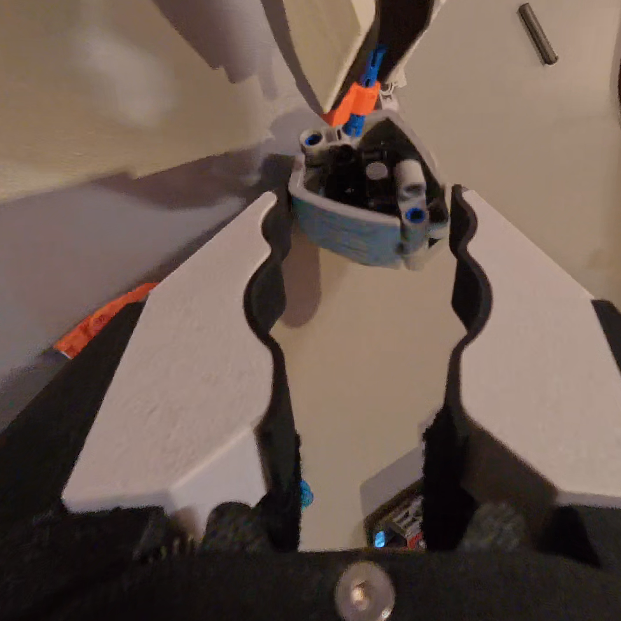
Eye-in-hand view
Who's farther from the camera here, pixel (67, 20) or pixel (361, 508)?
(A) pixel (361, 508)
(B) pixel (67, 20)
A

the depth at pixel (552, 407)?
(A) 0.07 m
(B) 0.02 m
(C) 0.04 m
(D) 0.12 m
A

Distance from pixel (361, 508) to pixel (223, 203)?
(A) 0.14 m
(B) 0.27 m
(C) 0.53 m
A

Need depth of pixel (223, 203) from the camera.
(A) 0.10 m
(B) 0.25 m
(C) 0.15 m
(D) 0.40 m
C

